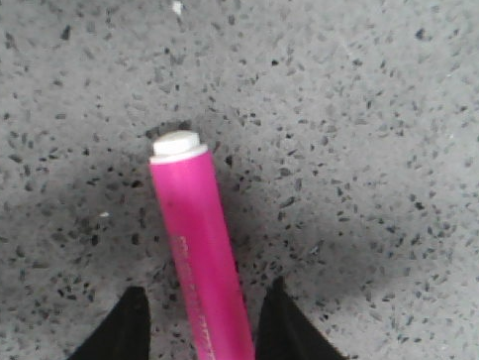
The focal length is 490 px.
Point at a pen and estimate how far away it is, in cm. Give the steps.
Position in the image: (193, 254)
Endpoints: (183, 295), (239, 282)
Apparent size = sqrt((239 - 183)**2 + (295 - 282)**2) = 57 px
True size ~ 1.5 cm
Depth = focal length * true size / apparent size = 490 * 1.5 / 57 = 12.9 cm
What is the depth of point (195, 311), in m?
0.127
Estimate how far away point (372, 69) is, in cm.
13.9
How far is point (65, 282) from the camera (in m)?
0.130
